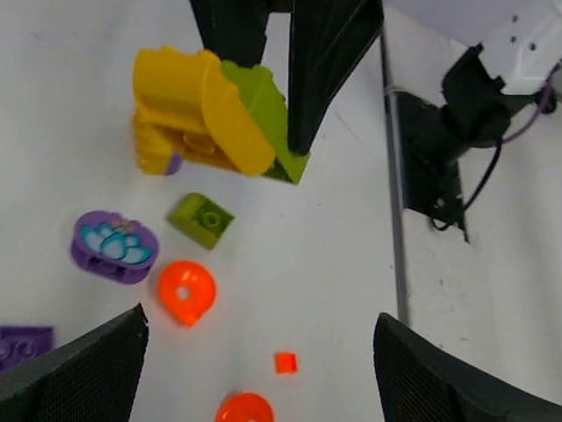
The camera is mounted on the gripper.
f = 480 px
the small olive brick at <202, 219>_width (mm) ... 45
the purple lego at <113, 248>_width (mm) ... 59
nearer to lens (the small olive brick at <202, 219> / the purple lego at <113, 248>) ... purple lego
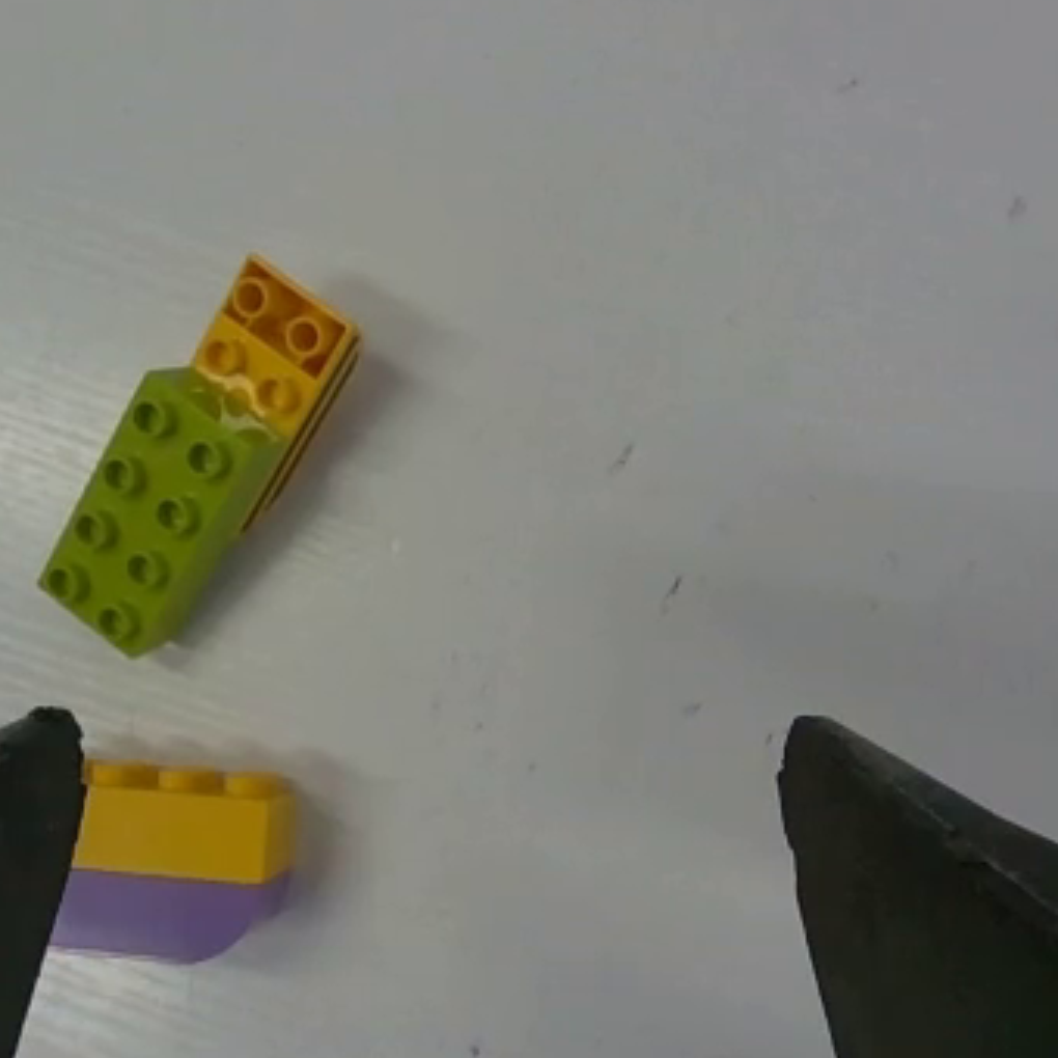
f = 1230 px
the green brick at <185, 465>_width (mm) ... 35
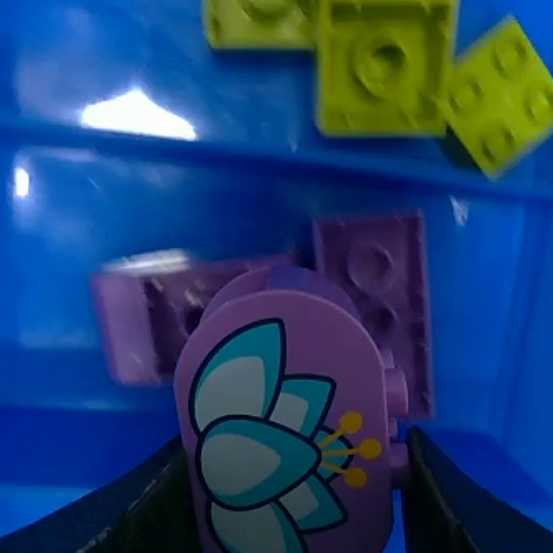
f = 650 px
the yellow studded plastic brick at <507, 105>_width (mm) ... 31
